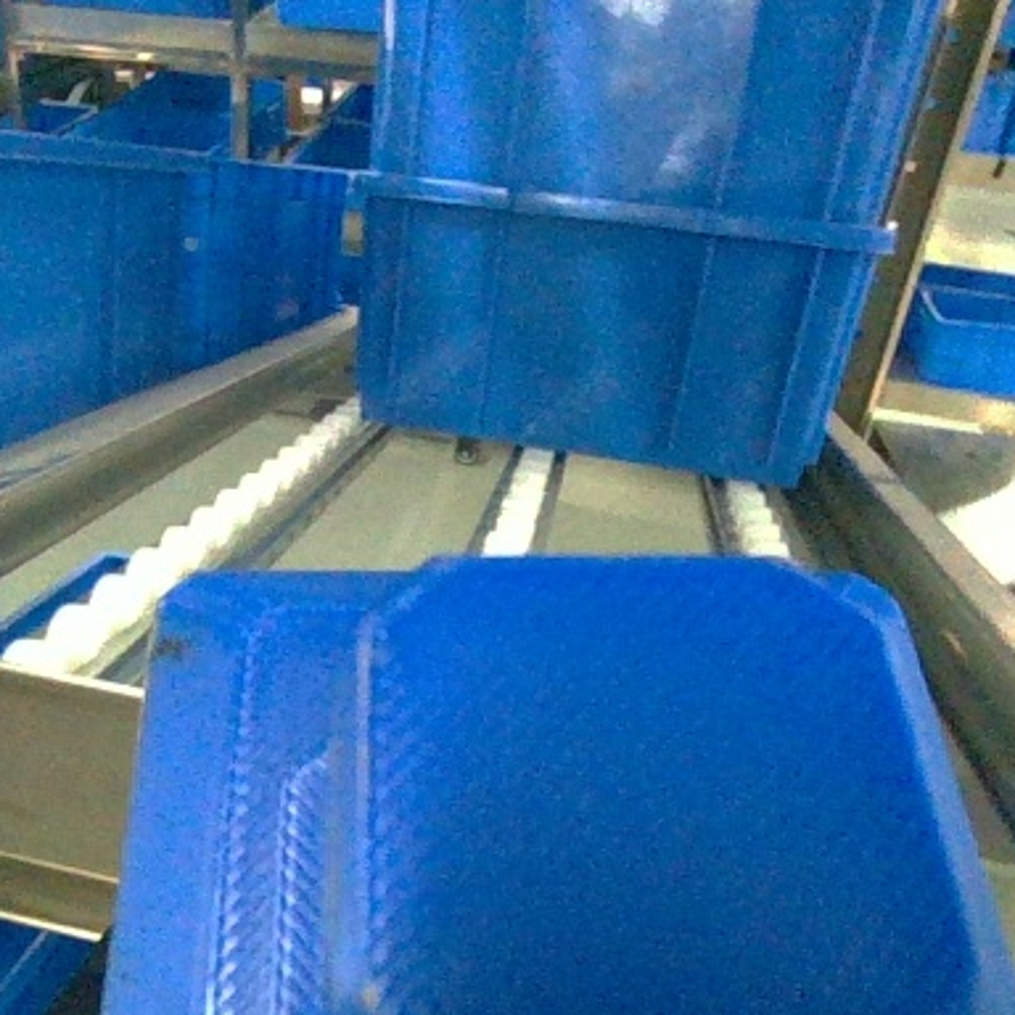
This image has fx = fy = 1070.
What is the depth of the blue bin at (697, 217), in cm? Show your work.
Actual size ≈ 33.3 cm
Endpoints: (353, 187), (891, 234)
Size in the image = √((891 − 353)² + (234 − 187)²) = 540 px
Depth = focal length × actual size / size in the image = 1070 × 33.3 / 540 = 66.0 cm
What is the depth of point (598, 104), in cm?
65.9
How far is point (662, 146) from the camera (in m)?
0.659
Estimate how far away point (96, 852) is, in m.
0.338
